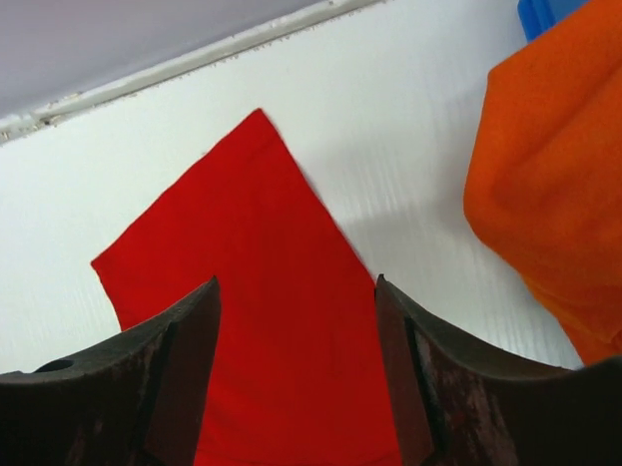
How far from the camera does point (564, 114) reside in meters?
0.12

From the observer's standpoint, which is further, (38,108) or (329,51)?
(38,108)

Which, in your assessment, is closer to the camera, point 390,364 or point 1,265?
point 390,364

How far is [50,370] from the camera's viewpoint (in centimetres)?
7.1

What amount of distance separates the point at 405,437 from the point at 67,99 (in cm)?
30.0

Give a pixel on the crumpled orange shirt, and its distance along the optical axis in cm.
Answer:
(550, 196), 12.7 cm

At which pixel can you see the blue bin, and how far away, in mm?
(550,11), 174 mm

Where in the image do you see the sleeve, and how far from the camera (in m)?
(242, 266), 0.247 m

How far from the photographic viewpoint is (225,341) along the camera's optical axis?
252mm

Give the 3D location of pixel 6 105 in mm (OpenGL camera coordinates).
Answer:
(-222, 93, -285)

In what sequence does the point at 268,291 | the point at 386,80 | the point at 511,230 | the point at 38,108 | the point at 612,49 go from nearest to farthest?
the point at 612,49 → the point at 511,230 → the point at 386,80 → the point at 268,291 → the point at 38,108

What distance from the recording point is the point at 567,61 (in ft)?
0.40

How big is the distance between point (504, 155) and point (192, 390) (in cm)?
13.0

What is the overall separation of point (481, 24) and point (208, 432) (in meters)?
0.30

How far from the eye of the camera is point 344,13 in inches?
8.76

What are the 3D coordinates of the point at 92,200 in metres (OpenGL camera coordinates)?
(-0.153, 0.023, -0.273)

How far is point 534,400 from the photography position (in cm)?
4.6

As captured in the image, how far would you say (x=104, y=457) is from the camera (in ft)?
0.22

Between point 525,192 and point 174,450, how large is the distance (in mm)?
133

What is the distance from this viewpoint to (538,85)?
12.8 cm
